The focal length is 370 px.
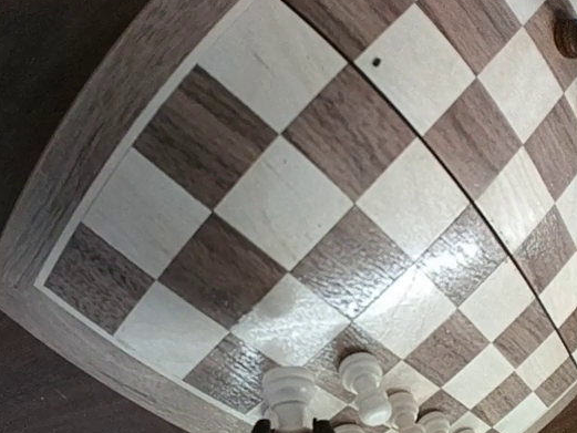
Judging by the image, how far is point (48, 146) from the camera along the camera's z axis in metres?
0.097

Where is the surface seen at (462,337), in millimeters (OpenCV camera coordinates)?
(71, 48, 135)

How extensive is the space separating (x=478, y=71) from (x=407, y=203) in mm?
50

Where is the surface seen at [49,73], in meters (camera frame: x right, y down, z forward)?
(-0.087, -0.054, 0.111)

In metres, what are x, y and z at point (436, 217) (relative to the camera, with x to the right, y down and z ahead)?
(0.049, 0.000, 0.117)

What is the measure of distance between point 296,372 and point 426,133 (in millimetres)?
81

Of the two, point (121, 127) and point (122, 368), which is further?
point (122, 368)

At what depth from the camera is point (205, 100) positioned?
0.323 feet

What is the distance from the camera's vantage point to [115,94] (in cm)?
9.5

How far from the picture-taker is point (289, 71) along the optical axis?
99 mm

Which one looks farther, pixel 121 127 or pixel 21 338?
pixel 21 338

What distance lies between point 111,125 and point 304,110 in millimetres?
55

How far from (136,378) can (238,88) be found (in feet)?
0.357

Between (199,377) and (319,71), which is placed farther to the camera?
(199,377)

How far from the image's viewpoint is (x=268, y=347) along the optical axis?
125mm

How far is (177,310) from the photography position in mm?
117

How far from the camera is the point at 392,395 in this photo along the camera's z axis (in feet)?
0.455

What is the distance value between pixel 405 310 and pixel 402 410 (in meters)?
0.045

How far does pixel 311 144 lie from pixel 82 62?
0.287 ft

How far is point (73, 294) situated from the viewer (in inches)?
4.38

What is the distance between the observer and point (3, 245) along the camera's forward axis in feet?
0.338
